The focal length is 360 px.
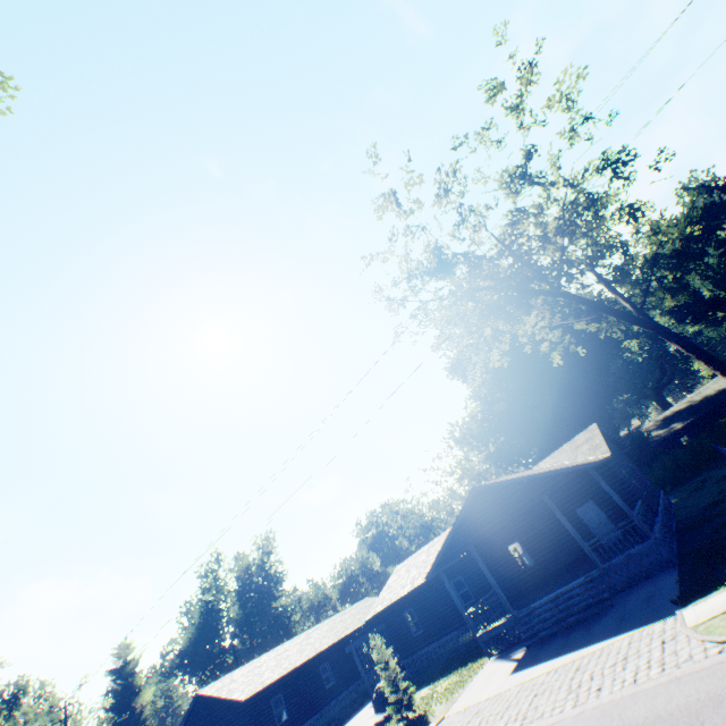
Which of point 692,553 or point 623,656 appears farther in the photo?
point 692,553

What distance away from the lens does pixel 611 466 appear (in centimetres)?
2058

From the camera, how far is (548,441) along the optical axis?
38938 mm

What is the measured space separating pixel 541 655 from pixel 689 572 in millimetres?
6287

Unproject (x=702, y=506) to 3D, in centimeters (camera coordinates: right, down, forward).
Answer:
(1916, 809, 2047)

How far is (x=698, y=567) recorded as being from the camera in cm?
1280

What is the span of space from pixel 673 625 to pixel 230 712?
30736mm

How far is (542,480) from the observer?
17.9 meters

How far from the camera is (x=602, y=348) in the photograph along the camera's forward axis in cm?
4841

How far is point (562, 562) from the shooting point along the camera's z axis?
20422 mm

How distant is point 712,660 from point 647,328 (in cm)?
1226

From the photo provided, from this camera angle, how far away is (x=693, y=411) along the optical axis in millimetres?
41656

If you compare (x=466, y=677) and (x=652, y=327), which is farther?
(x=466, y=677)

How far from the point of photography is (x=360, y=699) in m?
27.5

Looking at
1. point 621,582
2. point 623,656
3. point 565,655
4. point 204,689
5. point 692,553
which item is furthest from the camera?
point 204,689

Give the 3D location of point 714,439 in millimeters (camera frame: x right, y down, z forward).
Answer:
(31675, 6908, 32750)

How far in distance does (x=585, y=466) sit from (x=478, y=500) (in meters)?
5.80

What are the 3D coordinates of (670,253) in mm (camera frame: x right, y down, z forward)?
(15537, -5522, 18312)

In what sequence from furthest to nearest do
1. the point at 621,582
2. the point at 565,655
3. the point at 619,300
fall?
the point at 619,300 → the point at 621,582 → the point at 565,655

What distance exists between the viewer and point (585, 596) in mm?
15469

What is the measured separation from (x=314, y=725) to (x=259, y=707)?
4927 millimetres

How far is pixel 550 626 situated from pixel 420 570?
1260cm

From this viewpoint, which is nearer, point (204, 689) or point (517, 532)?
point (517, 532)
